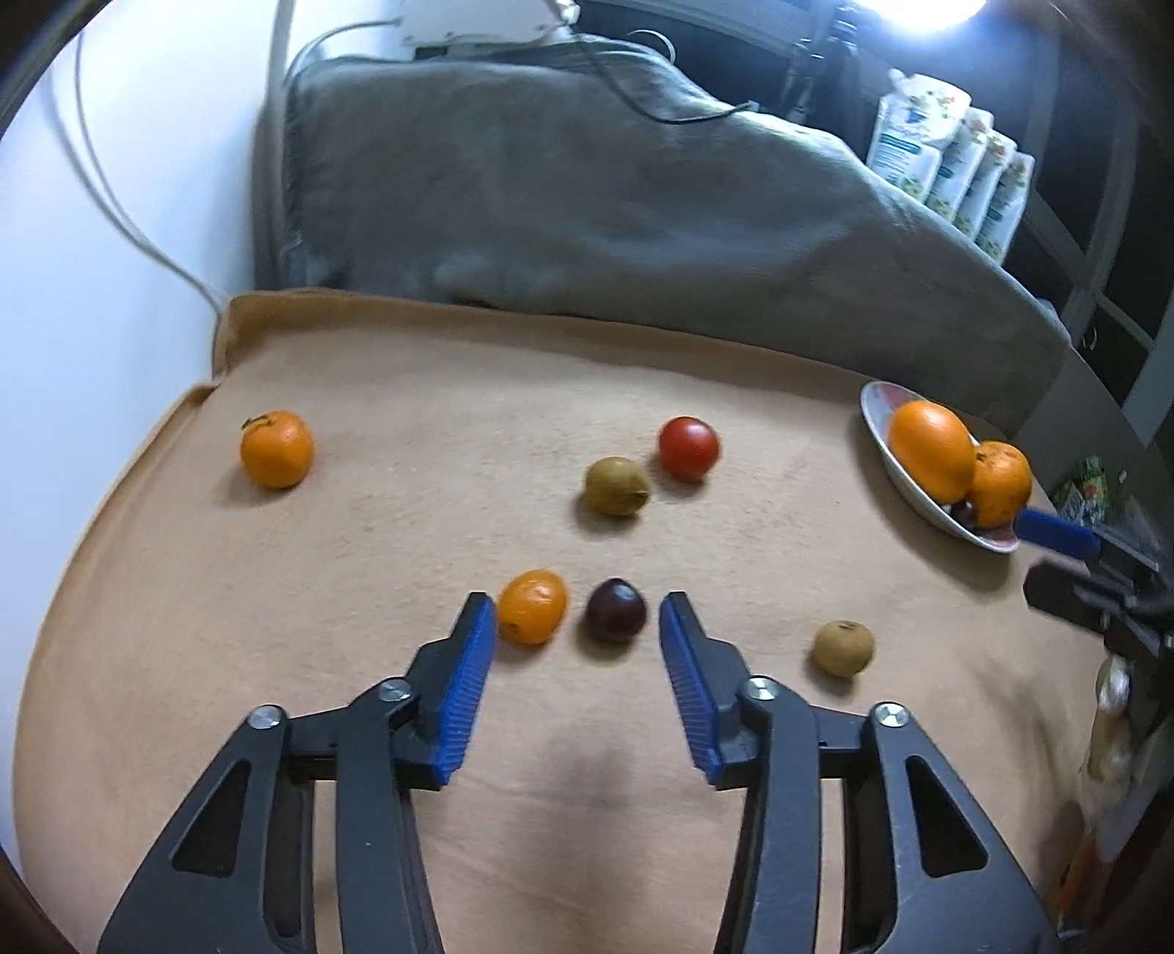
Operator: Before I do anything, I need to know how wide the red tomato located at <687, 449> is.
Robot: 0.033m.
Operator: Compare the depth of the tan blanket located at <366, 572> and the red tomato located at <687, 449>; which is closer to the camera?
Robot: The tan blanket.
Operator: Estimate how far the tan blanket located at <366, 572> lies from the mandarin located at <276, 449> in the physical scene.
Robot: 0.072m.
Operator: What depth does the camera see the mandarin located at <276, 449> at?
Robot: 0.166m.
